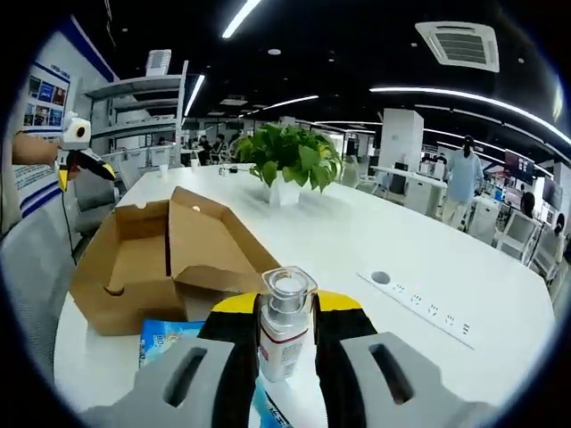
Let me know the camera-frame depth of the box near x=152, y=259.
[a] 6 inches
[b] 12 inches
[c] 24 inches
[b] 12 inches
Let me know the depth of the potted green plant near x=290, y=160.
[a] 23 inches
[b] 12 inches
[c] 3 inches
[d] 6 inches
[a] 23 inches
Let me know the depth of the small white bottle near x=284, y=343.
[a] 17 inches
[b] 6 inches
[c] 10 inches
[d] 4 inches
[d] 4 inches
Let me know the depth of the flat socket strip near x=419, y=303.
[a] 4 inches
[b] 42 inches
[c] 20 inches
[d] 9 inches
[d] 9 inches
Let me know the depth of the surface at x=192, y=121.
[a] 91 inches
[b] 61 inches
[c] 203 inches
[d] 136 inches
[c] 203 inches
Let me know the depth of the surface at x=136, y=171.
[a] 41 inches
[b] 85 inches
[a] 41 inches
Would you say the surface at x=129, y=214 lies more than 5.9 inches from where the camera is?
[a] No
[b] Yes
[b] Yes
